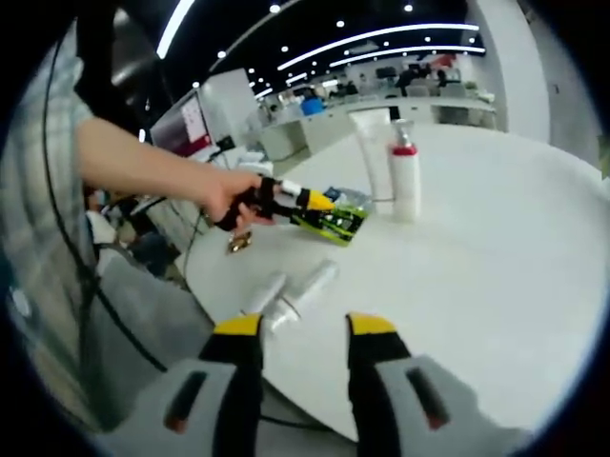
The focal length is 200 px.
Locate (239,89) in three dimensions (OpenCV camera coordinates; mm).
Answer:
(-1585, -3326, 3771)

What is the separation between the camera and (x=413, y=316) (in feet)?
0.607

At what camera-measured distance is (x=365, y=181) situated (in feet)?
1.538

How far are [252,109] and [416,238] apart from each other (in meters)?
5.012

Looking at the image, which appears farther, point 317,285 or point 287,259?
point 287,259

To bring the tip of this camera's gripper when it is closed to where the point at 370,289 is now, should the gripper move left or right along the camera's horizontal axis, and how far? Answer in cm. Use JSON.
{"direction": "right", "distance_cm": 7.1}

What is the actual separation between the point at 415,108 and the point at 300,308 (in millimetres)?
2345

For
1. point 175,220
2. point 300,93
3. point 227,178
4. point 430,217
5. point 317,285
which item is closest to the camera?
point 317,285

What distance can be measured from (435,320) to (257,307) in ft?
0.705

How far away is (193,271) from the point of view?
0.393 metres

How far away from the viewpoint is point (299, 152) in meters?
3.796

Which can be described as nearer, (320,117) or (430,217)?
(430,217)

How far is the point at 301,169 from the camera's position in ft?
2.243

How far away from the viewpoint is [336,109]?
2560 mm

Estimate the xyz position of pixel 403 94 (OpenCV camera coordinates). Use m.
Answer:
(1.670, -2.258, 2.545)

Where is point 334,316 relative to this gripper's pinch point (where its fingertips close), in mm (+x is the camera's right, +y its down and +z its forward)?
(23, 53, 95)

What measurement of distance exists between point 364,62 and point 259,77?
115.07 inches

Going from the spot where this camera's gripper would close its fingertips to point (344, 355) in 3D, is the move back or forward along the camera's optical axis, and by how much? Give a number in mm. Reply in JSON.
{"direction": "forward", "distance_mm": 51}

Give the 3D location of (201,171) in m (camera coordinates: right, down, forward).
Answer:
(-0.143, -0.076, 0.242)

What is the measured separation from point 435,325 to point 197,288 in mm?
398

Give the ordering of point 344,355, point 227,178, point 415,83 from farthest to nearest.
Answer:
1. point 415,83
2. point 227,178
3. point 344,355

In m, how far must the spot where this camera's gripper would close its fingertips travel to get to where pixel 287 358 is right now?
0.121

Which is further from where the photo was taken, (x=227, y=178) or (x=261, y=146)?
(x=261, y=146)

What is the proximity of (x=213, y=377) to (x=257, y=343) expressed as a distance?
0.103 feet

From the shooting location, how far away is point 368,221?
0.344 m

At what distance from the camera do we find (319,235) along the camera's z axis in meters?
0.357

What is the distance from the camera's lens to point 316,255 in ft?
1.049
